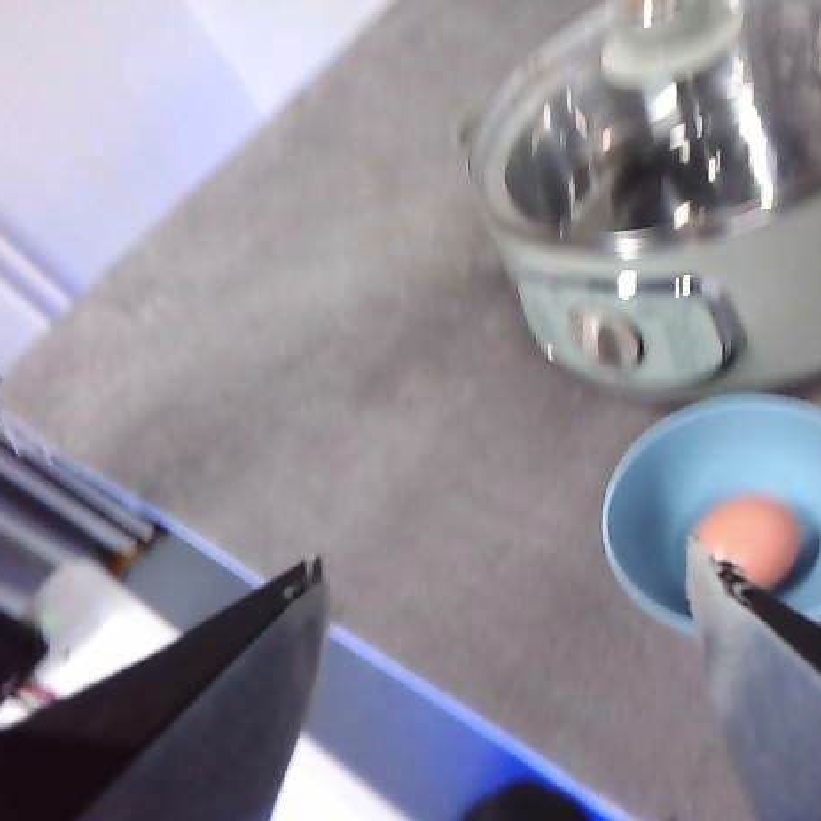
Would pulling the bowl at pixel x=726, y=447 to the left bring it closer to the centre of the photo? Return JSON.
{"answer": "yes"}
Suppose the bowl at pixel x=726, y=447 moved straight down the image without any sideways drift. Would it end up in the left half of the frame? Return JSON.
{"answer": "no"}
Which way should the egg at pixel x=750, y=531 slide to get closer to the centre of the photo, left or right? Return JSON.
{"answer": "left"}
